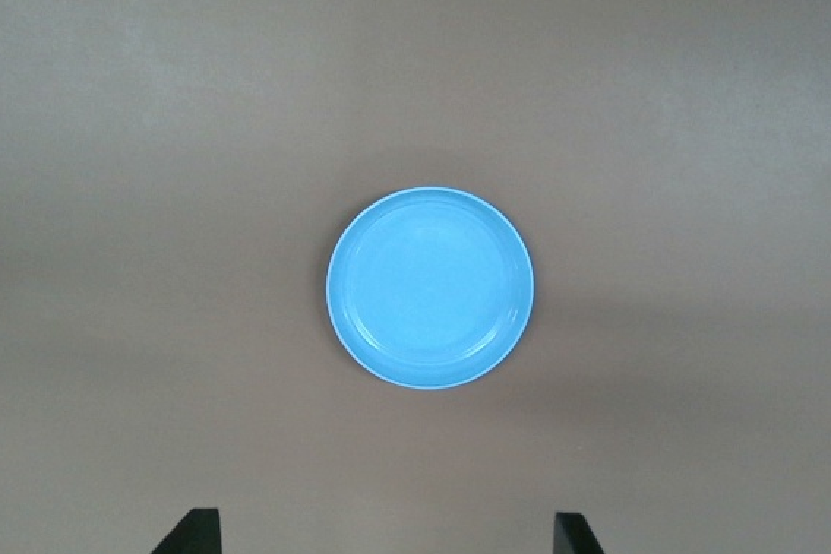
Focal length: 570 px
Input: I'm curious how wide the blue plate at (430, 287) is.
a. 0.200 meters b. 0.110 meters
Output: a.
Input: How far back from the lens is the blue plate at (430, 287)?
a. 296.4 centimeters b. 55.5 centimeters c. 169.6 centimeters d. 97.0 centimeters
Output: b.
